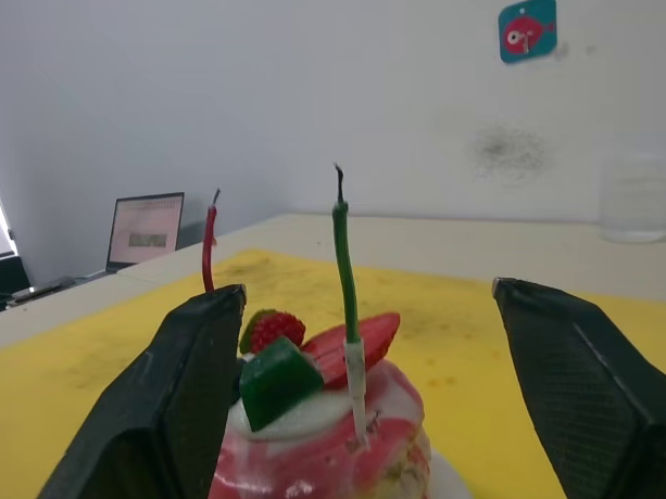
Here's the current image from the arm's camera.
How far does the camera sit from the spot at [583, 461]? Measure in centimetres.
The camera is 6.7 cm from the spot at [583, 461].
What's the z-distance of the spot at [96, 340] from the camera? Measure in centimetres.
The spot at [96, 340] sits about 39.6 cm away.
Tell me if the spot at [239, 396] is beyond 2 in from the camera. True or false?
True.
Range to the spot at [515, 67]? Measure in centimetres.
Roughly 60.0 cm.
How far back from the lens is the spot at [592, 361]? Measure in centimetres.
I'd estimate 6.5 cm.
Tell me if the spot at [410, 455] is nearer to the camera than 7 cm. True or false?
False.
